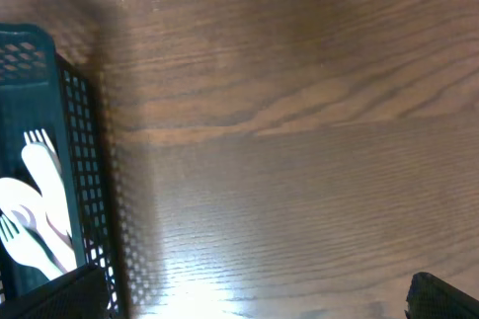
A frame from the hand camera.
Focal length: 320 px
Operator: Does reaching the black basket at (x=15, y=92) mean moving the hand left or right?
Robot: Left.
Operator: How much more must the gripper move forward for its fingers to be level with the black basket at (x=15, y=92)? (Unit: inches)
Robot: Something like 9.3 in.
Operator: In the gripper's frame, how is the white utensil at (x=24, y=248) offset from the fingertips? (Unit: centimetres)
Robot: You'd move 20.8 cm to the left, 10.6 cm down and 15.9 cm forward.
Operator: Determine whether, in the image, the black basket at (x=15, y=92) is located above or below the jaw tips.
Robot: The black basket at (x=15, y=92) appears above the jaw tips in the image.
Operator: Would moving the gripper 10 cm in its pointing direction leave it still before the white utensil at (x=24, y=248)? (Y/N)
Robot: Y.
